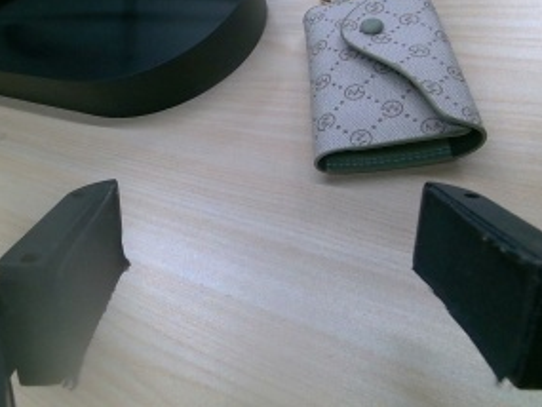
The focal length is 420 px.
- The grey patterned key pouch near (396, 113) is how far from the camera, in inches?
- roughly 6.6 inches
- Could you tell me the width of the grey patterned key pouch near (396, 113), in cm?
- roughly 6.2 centimetres
